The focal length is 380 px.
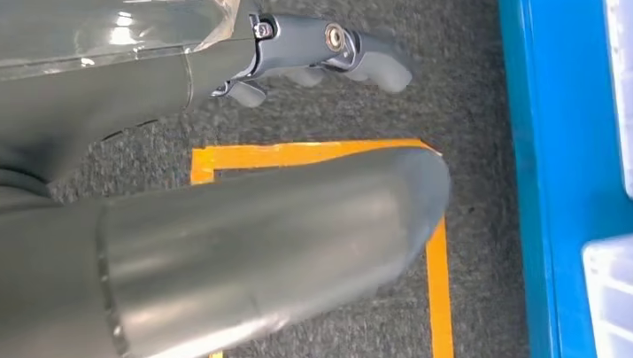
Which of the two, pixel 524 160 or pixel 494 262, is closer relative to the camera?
pixel 524 160

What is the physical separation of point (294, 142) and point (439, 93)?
322 mm

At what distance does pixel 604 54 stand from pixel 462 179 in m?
0.340

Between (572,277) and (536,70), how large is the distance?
292mm

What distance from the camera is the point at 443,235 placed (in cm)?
80.0

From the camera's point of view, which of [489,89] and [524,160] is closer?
[524,160]

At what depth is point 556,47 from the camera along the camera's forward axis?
52.8 cm

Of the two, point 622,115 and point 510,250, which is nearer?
point 622,115

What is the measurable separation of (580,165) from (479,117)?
298mm

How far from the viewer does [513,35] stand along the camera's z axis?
1.796 ft

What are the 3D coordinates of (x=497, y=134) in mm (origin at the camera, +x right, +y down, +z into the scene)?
(389, -97, 819)

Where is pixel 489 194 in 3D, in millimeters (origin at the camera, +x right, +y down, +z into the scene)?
(372, 33, 822)

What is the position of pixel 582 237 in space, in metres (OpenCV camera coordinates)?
(0.373, 0.082, 0.530)

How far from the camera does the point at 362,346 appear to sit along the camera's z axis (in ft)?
2.502

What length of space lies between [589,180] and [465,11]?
1.455 ft

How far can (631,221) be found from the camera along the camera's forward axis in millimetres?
542

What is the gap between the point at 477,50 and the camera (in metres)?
0.802

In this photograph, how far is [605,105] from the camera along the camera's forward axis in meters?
0.536

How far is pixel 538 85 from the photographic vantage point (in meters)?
0.524

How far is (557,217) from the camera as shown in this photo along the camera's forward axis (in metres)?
0.528

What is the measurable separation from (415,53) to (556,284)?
0.487 meters
